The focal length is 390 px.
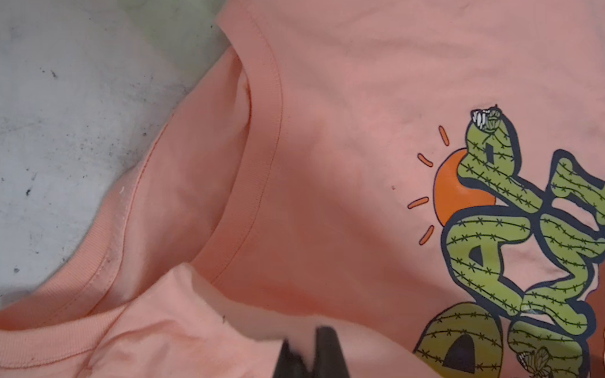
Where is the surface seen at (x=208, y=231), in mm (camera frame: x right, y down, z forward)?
(-52, 21, 221)

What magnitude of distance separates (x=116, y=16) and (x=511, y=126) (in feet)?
0.861

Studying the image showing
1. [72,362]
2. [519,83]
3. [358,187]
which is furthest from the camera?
[519,83]

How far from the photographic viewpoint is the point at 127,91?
0.203 metres

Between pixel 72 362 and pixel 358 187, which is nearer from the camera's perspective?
pixel 72 362

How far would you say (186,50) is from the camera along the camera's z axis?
0.683 ft

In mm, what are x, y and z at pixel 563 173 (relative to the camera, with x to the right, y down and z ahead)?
(196, -12, 287)

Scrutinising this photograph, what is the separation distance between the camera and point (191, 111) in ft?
0.660

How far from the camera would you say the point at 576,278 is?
0.295 m

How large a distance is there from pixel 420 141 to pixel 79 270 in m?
0.207

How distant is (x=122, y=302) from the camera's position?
0.688 ft

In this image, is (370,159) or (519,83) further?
(519,83)

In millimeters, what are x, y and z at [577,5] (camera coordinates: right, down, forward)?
(213, -133, 281)

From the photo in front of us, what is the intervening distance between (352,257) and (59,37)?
0.646 ft

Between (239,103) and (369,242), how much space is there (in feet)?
0.375

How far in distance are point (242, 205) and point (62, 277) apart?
9.3 cm

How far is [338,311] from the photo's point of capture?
248mm

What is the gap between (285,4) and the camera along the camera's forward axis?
8.66 inches

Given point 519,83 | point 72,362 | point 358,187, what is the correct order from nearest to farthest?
point 72,362, point 358,187, point 519,83

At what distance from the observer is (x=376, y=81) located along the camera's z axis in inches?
9.46

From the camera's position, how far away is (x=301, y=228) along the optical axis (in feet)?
0.776

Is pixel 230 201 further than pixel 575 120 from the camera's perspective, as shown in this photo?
No

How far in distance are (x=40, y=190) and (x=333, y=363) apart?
0.587ft
